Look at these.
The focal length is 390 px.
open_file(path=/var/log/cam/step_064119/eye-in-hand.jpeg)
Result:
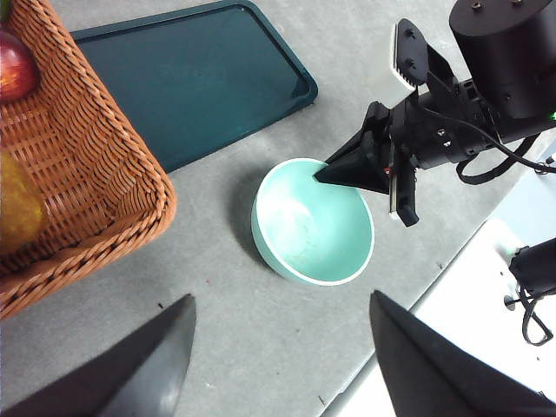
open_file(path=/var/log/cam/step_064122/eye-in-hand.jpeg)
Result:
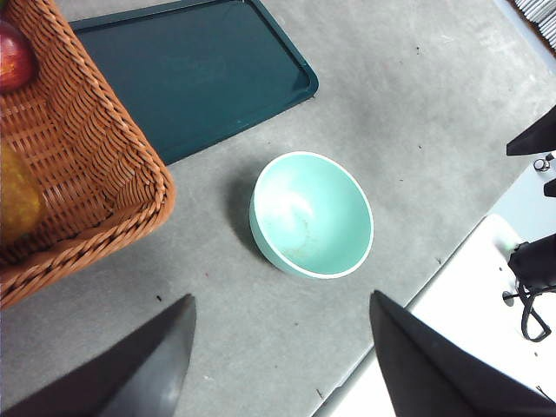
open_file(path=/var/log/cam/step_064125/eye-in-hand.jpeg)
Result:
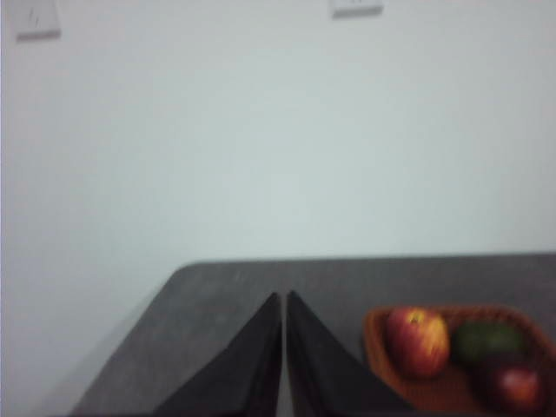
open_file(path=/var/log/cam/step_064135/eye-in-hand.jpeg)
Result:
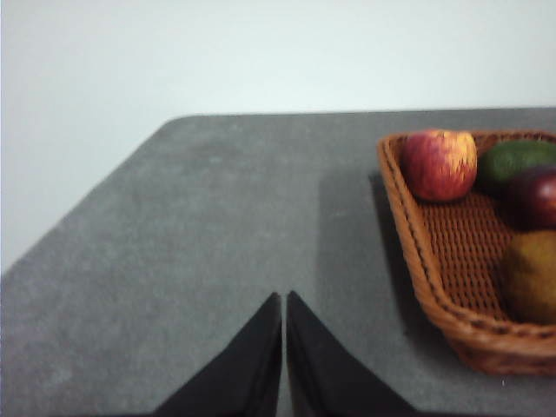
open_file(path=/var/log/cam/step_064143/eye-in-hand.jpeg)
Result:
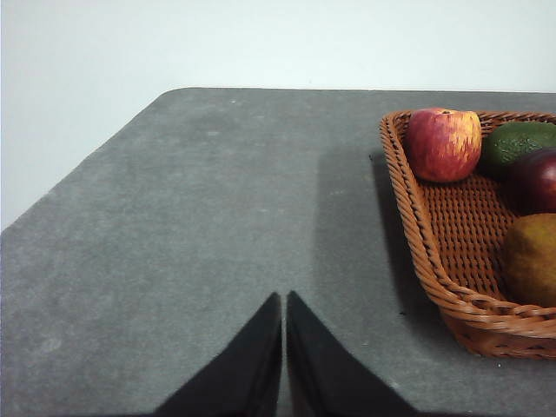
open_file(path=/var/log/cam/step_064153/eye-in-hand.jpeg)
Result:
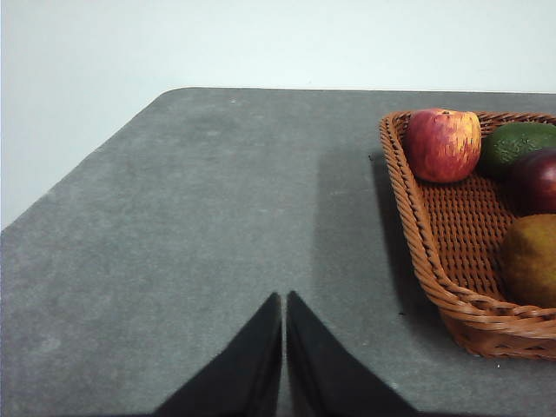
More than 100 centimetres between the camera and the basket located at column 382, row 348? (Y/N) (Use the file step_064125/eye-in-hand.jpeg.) N.
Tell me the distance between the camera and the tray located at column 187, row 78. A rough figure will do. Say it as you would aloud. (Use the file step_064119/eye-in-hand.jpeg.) Forty-one centimetres.
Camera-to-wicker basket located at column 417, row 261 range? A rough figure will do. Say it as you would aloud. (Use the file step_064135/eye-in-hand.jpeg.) Twenty-four centimetres.
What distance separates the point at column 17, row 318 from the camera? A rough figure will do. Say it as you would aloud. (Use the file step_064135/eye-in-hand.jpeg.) Thirty centimetres.
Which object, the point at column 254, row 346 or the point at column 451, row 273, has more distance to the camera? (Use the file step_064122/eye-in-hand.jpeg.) The point at column 451, row 273.
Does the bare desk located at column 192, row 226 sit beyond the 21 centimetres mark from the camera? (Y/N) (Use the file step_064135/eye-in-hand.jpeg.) Y.
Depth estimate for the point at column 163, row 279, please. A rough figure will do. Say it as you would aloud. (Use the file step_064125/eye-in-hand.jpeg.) Eighty-one centimetres.
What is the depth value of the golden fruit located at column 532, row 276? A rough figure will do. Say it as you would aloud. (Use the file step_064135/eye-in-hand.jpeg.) Twenty-five centimetres.
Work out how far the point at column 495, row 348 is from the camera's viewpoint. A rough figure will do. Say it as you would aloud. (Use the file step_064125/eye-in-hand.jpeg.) Forty-three centimetres.
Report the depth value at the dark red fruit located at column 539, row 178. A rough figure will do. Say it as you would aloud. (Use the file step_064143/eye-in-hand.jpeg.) Thirty-two centimetres.
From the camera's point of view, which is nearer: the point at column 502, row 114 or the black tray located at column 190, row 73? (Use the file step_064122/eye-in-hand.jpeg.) The black tray located at column 190, row 73.
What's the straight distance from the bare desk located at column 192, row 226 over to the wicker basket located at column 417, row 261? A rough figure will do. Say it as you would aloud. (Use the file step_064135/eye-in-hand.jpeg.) Twenty-three centimetres.
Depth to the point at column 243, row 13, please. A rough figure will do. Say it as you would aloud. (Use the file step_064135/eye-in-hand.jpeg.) Sixty-three centimetres.
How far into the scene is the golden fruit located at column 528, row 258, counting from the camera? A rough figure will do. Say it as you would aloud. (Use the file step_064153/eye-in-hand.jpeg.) Twenty-five centimetres.
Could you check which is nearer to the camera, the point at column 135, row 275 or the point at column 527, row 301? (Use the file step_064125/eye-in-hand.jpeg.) The point at column 527, row 301.
